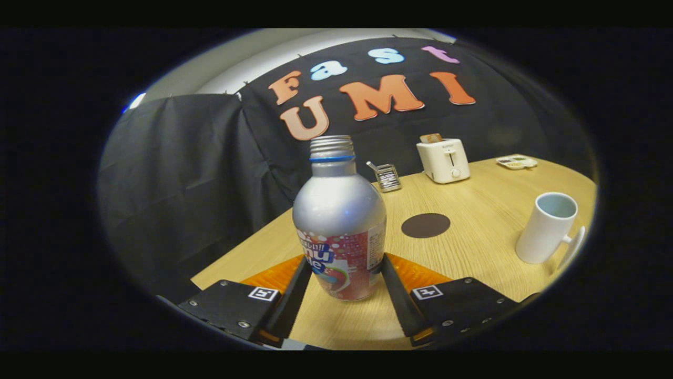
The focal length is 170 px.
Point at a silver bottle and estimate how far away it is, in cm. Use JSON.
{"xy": [339, 210], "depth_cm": 9.9}
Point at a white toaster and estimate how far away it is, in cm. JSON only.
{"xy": [444, 160], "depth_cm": 43.6}
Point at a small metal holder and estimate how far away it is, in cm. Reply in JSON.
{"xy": [387, 176], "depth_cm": 59.8}
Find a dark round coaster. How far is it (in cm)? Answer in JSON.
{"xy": [426, 225], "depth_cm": 29.3}
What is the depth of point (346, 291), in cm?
12.6
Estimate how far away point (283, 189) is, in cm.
112.6
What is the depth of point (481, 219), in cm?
23.5
